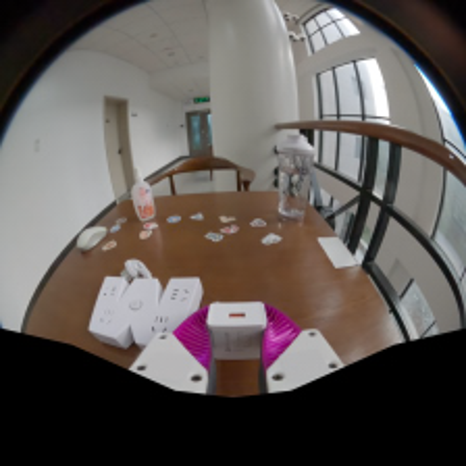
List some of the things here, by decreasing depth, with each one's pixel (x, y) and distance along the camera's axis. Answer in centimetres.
1. wooden chair: [200, 163], 110.6 cm
2. white pink bottle: [142, 196], 43.1 cm
3. small sticker: [229, 229], 41.4 cm
4. small sticker: [269, 240], 37.1 cm
5. small sticker: [109, 246], 37.1 cm
6. white computer mouse: [92, 236], 36.5 cm
7. clear plastic water bottle: [296, 157], 34.9 cm
8. white card: [333, 248], 33.4 cm
9. white power strip: [109, 323], 16.4 cm
10. white power strip: [311, 356], 6.8 cm
11. white power strip: [167, 363], 6.8 cm

